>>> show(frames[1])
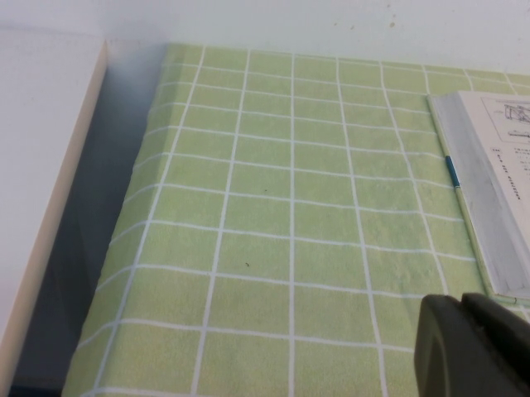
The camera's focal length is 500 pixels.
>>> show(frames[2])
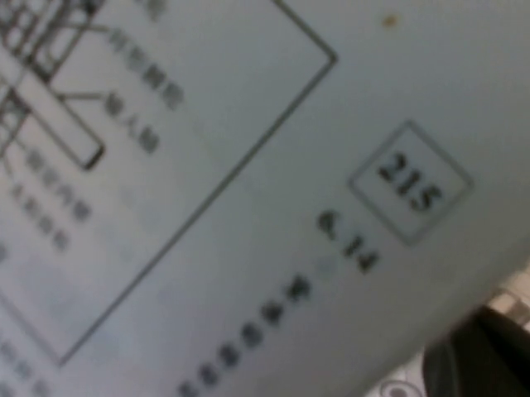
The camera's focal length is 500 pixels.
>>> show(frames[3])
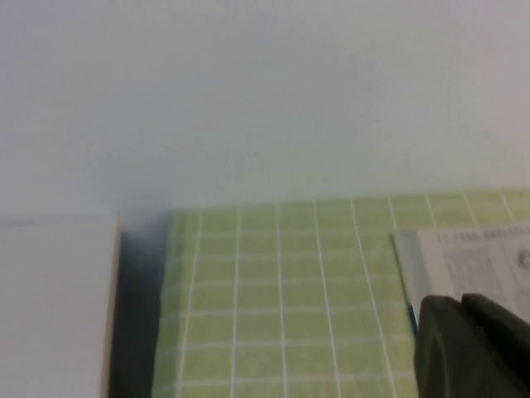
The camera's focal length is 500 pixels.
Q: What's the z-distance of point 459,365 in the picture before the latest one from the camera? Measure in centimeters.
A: 9.0 cm.
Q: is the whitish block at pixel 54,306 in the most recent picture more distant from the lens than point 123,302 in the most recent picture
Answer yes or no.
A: No.
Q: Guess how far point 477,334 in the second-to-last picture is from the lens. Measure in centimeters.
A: 10.0 cm.
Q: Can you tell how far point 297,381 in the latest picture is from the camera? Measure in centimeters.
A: 46.5 cm.
